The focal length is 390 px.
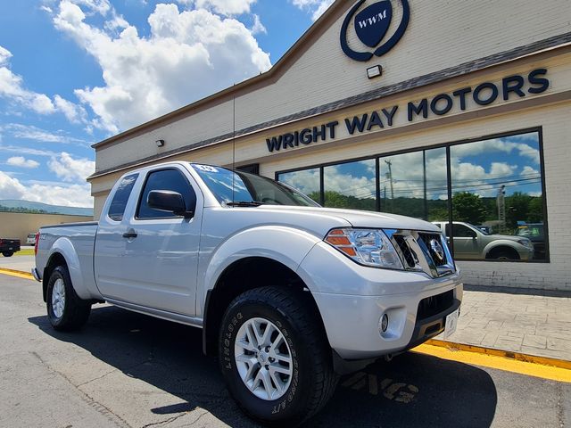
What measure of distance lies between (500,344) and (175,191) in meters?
3.65

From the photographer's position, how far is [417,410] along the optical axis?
276 cm

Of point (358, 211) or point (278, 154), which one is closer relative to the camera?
point (358, 211)

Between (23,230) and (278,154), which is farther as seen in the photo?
(23,230)

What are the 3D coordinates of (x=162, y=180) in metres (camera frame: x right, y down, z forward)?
(-1.24, -0.34, 3.92)

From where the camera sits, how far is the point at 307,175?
36.2 ft

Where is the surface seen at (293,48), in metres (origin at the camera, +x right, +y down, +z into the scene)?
(0.25, -4.89, 11.48)

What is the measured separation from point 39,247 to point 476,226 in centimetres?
793

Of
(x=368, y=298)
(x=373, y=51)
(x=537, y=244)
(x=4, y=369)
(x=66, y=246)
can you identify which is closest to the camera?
(x=368, y=298)

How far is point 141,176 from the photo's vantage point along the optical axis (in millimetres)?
4172

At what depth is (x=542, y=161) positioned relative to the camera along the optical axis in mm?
7285

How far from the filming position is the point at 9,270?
42.8 ft

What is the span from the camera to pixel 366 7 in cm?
1003

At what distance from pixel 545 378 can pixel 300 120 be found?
860 cm

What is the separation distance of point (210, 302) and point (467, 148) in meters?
7.14

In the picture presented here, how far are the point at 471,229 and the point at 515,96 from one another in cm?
272

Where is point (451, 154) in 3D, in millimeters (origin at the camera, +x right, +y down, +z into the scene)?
(3585, -1278, 8367)

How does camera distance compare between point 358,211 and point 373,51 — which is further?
point 373,51

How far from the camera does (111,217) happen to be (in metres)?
4.29

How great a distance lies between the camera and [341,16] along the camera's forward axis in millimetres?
10547

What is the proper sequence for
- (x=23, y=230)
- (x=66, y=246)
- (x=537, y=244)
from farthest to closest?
(x=23, y=230) > (x=537, y=244) > (x=66, y=246)

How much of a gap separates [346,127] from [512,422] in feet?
26.6

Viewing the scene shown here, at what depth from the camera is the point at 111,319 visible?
561 centimetres
